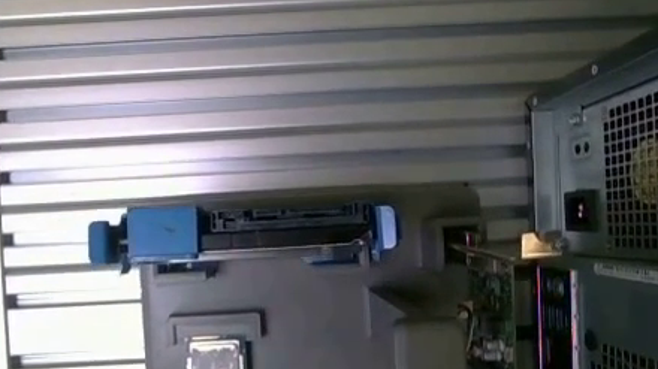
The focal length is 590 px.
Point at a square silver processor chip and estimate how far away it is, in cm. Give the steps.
Position in the image: (217, 359)
Endpoints: (187, 366), (244, 366)
Span in pixels = 244 - 187 = 57 px
True span: about 3.5 cm
Distance from the camera = focal length * true span / span in pixels = 590 * 3.5 / 57 = 36.2 cm
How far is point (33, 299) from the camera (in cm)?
37.9
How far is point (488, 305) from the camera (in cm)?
32.2
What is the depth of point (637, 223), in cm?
28.9
